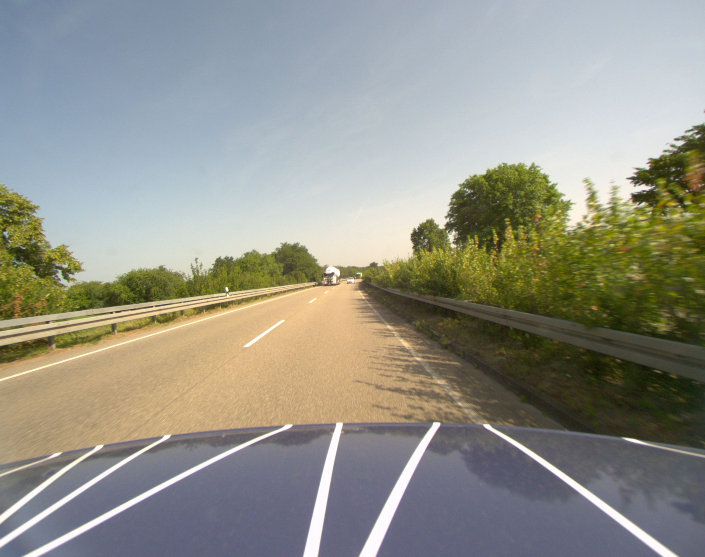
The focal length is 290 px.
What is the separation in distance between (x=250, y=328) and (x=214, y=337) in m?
1.38

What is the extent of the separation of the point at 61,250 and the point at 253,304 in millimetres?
10416

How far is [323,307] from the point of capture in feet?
51.9

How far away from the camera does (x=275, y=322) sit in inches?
429

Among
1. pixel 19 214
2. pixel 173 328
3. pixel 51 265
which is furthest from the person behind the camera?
pixel 51 265

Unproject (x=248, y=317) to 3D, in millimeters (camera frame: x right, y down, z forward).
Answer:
(-5049, 1784, 12957)

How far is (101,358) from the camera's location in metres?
6.39

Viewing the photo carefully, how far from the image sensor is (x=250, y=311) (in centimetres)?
1558

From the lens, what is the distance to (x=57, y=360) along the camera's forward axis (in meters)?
6.54

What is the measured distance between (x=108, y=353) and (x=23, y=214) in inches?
515

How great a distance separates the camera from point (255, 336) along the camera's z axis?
837 cm

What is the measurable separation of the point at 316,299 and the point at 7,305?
15.9 meters

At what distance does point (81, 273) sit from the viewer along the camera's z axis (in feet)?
49.8

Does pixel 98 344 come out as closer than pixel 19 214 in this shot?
Yes

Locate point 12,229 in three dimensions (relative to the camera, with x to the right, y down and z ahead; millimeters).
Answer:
(-16487, -2361, 12688)

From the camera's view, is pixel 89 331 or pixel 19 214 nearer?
pixel 89 331

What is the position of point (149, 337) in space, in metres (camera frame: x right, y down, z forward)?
(-6.69, 1.89, 8.77)

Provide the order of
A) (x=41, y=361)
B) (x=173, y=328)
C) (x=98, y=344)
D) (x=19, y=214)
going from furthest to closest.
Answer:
1. (x=19, y=214)
2. (x=173, y=328)
3. (x=98, y=344)
4. (x=41, y=361)

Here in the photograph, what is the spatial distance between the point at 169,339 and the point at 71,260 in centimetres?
1127

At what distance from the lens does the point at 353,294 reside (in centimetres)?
2721

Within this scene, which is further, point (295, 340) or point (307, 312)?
point (307, 312)

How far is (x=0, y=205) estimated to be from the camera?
12.6 m

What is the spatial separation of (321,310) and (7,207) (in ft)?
50.9
